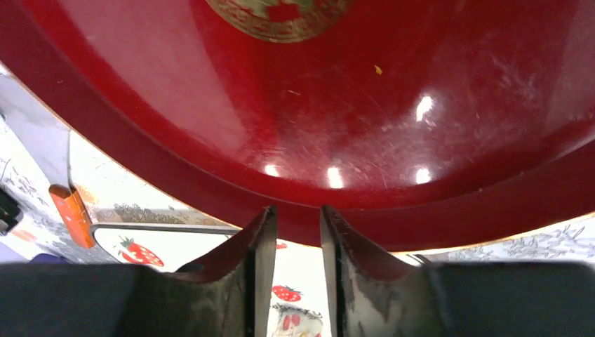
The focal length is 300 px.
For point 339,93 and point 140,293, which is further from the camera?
point 339,93

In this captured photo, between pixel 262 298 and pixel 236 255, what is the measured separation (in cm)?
2.2

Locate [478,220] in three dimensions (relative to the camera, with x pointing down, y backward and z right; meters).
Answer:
(0.023, -0.140, 0.083)

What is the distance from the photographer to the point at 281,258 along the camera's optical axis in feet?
0.86

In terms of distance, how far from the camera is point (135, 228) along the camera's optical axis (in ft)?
1.04

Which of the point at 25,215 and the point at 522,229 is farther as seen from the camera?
the point at 25,215

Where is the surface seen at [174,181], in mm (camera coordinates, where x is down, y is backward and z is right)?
(6, -189, -79)

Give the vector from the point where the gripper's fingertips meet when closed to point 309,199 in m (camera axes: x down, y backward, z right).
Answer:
(-0.002, -0.038, 0.007)

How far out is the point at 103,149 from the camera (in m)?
0.17

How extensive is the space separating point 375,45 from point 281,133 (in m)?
0.07

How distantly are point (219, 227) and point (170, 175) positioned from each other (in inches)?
3.18

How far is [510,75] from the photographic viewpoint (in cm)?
11.0

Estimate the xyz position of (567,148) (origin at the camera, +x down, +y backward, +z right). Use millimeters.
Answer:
(-9, -117, 105)

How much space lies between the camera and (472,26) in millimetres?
104

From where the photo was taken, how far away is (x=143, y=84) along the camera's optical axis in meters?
0.16

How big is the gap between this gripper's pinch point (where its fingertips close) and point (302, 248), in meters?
0.10

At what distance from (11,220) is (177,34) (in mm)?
395

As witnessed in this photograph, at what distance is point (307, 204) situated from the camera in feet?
0.62

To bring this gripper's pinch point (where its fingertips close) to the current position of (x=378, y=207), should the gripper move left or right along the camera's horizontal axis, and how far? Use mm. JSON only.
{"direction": "right", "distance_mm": 46}

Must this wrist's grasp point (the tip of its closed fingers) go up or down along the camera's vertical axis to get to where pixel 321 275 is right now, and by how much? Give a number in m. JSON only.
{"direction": "down", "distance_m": 0.072}

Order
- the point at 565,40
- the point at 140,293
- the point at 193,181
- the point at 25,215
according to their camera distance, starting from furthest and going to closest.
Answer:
the point at 25,215
the point at 193,181
the point at 565,40
the point at 140,293

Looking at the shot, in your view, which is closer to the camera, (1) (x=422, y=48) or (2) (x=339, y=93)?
(1) (x=422, y=48)

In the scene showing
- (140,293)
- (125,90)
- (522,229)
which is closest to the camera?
(140,293)

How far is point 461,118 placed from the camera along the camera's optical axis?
12.8cm

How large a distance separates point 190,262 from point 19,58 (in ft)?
0.47

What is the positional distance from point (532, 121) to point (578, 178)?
0.088ft

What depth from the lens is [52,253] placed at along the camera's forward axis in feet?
1.67
